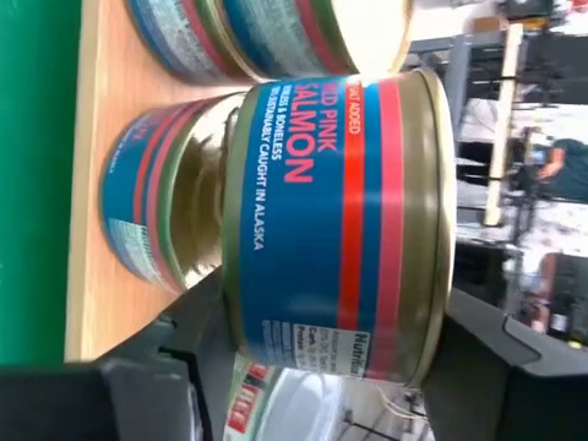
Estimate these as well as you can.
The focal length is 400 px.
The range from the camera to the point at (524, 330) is 2.9 in.
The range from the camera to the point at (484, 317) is 3.0 in.
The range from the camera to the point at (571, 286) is 102.6 in.
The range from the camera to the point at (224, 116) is 5.3 in.
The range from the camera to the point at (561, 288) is 103.4 in.
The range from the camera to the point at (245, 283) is 3.2 in.
